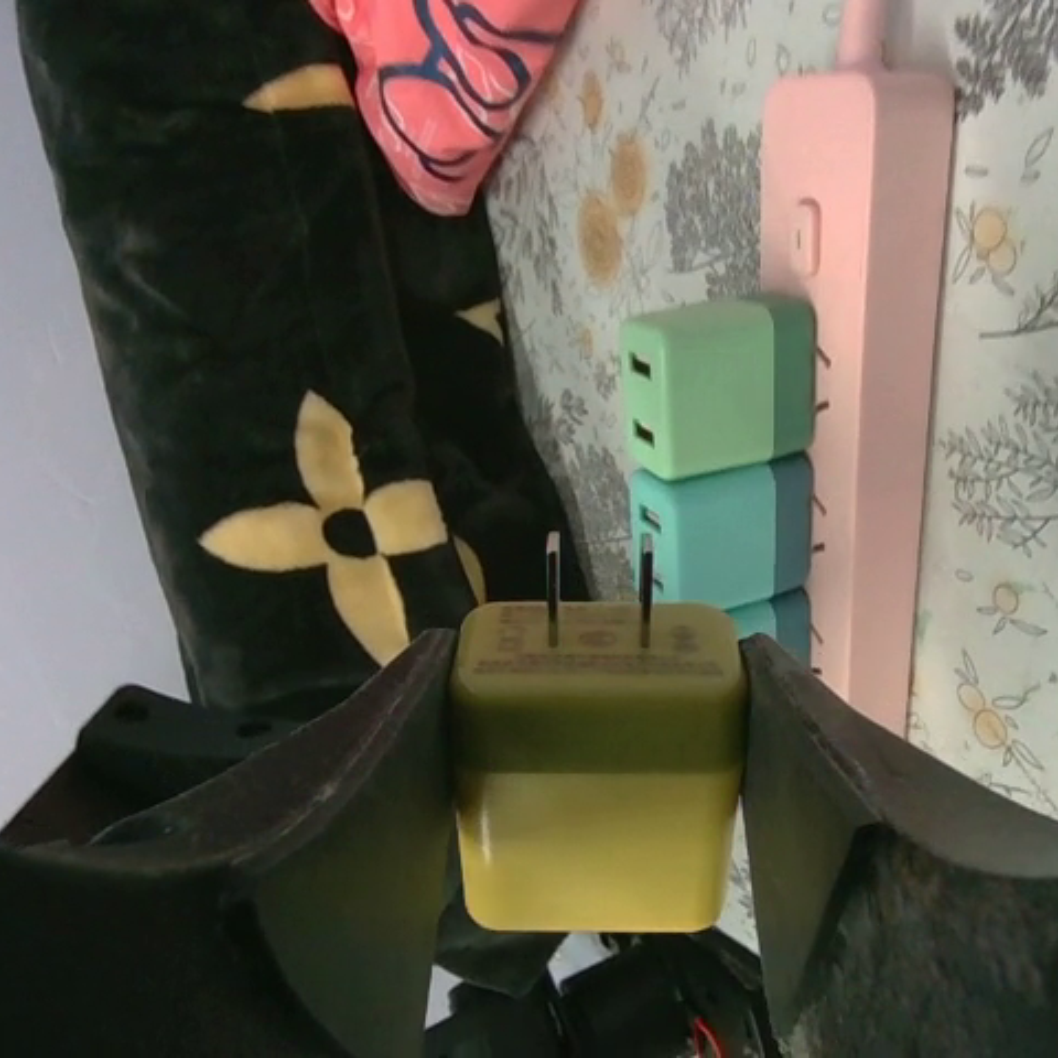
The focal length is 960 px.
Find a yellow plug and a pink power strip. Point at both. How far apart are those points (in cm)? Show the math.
Yellow plug: pixel (600, 684), depth: about 12.6 cm
Pink power strip: pixel (860, 120), depth: about 21.5 cm
Difference across the image: about 12.8 cm
Depth difference = 21.5 - 12.6 = 8.9 cm
Distance = sqrt(difference across the image^2 + depth difference^2) = sqrt(12.8^2 + 8.9^2) = 15.6 cm
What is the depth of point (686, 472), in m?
0.25
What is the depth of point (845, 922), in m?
0.08
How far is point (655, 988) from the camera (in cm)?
51.4
